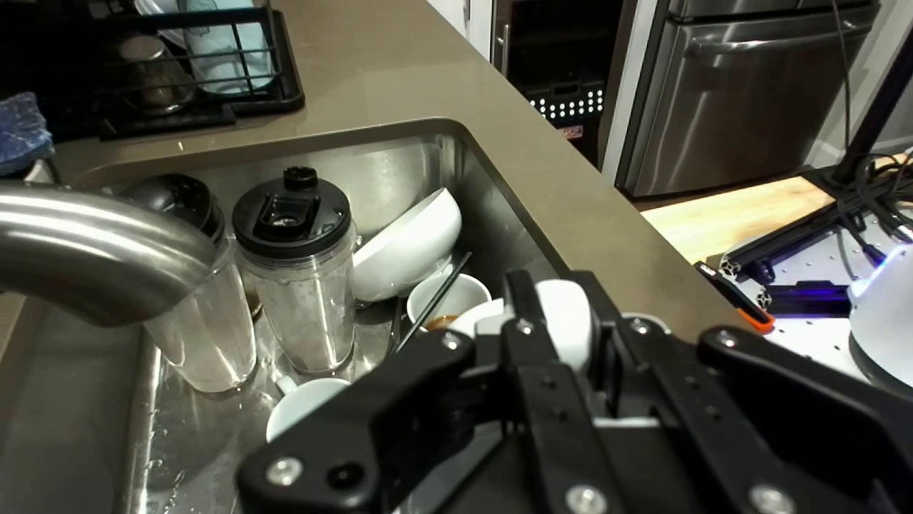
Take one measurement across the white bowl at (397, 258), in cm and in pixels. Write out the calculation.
Actual size ≈ 7.1 cm
Opposite edges: (388, 225), (425, 276)
Size in pixels = √((425 - 388)² + (276 - 225)²) = 63 px
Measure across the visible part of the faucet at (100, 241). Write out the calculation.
Actual size ≈ 4.1 cm
Opposite edges: (77, 315), (114, 197)
Size in pixels = √((114 - 77)² + (315 - 197)²) = 124 px
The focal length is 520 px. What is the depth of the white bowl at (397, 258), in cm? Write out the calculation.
Depth = focal length · actual size / size in pixels = 520 · 7.1 / 63 = 58.6 cm
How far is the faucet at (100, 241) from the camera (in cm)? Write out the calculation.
Depth = focal length · actual size / size in pixels = 520 · 4.1 / 124 = 17.2 cm
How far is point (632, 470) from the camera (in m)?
0.085
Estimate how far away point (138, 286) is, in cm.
17.9
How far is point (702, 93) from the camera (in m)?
1.956
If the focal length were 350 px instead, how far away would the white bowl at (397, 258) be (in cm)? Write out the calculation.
Depth = focal length · actual size / size in pixels = 350 · 7.1 / 63 = 39.4 cm
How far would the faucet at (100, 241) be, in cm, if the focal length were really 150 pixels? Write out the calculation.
Depth = focal length · actual size / size in pixels = 150 · 4.1 / 124 = 5.0 cm
